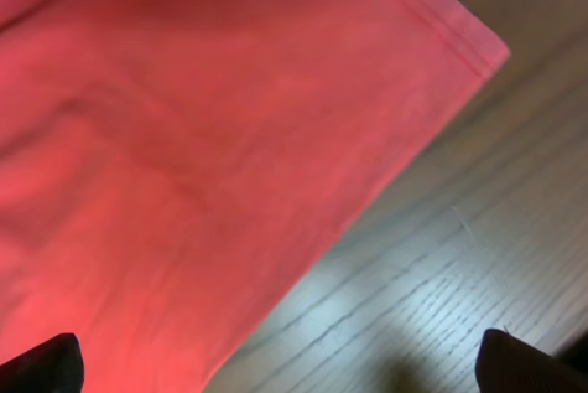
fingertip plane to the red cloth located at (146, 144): 18 cm
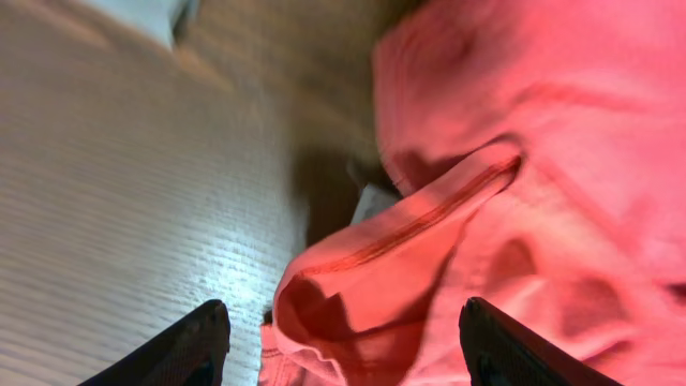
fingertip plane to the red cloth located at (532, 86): 11 cm
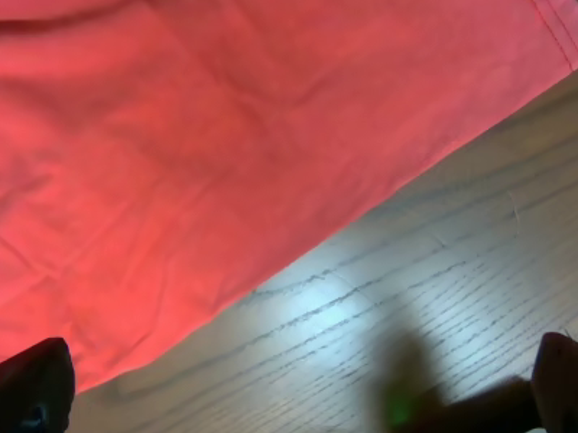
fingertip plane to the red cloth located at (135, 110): 22 cm
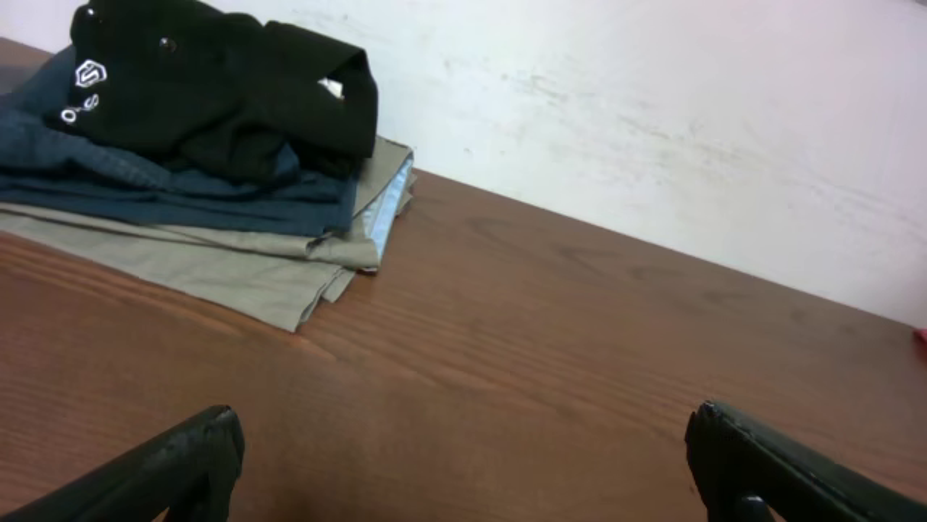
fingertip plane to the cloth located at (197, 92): 30 cm
